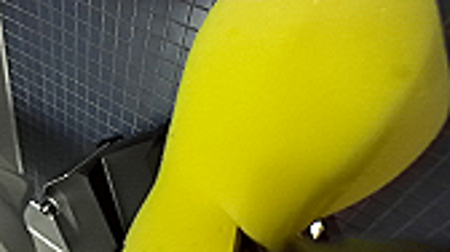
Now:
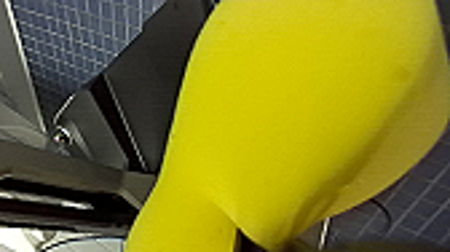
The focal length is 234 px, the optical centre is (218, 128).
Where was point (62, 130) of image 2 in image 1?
[51, 200]
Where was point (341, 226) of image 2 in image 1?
out of view
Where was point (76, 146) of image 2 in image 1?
[62, 216]
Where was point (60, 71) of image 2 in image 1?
[47, 111]
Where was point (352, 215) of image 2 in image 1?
out of view
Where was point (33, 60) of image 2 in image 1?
[19, 95]
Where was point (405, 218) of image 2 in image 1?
out of view
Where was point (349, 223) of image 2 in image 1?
out of view
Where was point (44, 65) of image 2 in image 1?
[30, 102]
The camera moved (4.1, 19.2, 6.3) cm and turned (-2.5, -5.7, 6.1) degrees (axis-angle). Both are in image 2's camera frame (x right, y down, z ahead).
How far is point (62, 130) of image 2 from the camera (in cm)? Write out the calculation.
Match in image 1: (51, 200)
Lens distortion: small
Corrected for the turn = (51, 200) rotated by (2.5, 5.7, -6.1) degrees = (93, 200)
Parallax in y = 200 - 130 = 70 px
Pixels from centre = 200 - 128 = 72 px
Depth = (focal length × move down - pixels from centre × move ahead) / parallax = (234 × 19.2 - 72 × 6.3) / 70 = (4492.8 - 453.6) / 70 = 4039.2 / 70 = 57.7 cm
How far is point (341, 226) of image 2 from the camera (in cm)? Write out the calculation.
Match in image 1: out of view, so can't triangulate
Depth ≈ 72.0 cm
